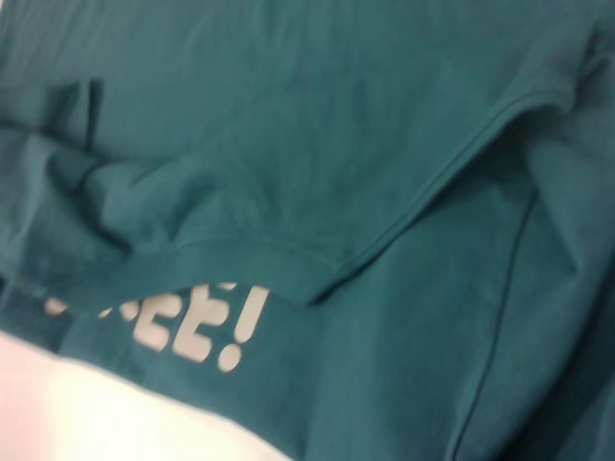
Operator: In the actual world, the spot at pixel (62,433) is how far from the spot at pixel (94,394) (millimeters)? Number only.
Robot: 40
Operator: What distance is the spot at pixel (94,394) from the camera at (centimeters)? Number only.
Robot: 37.5
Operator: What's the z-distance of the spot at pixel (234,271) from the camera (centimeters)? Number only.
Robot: 31.7
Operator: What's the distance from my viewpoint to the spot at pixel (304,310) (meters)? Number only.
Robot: 0.295
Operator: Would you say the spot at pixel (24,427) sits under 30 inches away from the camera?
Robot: yes
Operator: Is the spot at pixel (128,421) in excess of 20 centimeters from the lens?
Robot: yes
